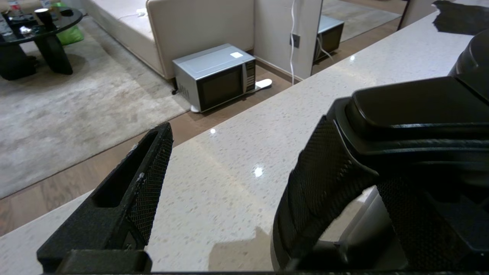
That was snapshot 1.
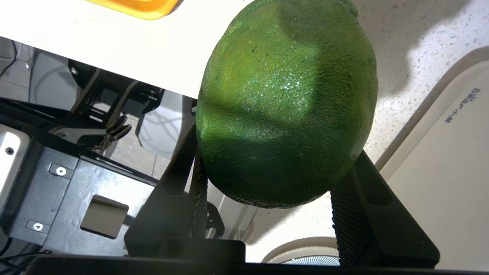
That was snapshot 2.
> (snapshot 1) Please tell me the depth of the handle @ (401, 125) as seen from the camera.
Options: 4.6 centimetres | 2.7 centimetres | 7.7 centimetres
7.7 centimetres
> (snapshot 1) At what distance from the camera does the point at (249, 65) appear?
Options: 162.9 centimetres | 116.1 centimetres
162.9 centimetres
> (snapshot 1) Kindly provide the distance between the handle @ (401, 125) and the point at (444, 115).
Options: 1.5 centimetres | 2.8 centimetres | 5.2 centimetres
1.5 centimetres
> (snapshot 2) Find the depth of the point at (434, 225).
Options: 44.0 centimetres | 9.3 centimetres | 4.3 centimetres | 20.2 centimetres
20.2 centimetres
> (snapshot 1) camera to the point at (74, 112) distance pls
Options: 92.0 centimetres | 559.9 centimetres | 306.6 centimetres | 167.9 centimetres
167.9 centimetres
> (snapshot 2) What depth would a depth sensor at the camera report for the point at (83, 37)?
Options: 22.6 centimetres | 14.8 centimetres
22.6 centimetres
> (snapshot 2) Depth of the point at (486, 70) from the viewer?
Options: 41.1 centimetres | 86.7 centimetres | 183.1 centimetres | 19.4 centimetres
19.4 centimetres
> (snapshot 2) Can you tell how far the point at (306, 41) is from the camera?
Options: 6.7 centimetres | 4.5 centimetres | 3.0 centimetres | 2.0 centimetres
6.7 centimetres
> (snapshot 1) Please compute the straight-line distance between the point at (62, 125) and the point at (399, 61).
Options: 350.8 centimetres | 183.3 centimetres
183.3 centimetres
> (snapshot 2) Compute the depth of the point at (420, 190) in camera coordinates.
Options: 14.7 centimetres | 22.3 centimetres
22.3 centimetres
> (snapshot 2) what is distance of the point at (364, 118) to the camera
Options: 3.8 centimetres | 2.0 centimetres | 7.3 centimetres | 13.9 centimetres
7.3 centimetres
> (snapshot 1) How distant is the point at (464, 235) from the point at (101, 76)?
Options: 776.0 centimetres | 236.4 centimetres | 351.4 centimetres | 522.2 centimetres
236.4 centimetres
